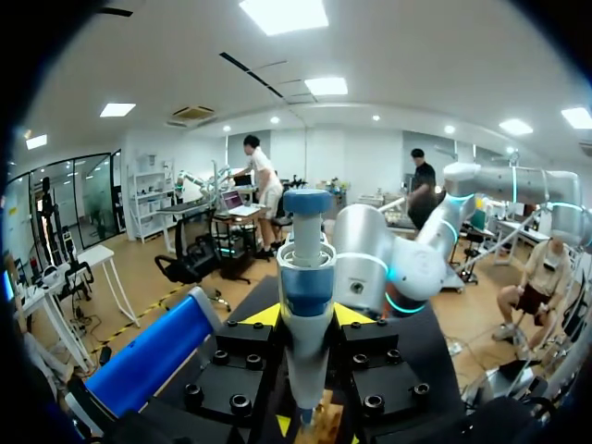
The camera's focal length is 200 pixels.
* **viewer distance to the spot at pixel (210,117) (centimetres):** 353.2
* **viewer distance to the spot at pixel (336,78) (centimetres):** 213.5
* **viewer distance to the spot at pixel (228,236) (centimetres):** 203.6
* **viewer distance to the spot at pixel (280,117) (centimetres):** 413.6
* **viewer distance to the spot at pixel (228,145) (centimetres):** 574.8
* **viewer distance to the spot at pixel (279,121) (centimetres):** 444.9
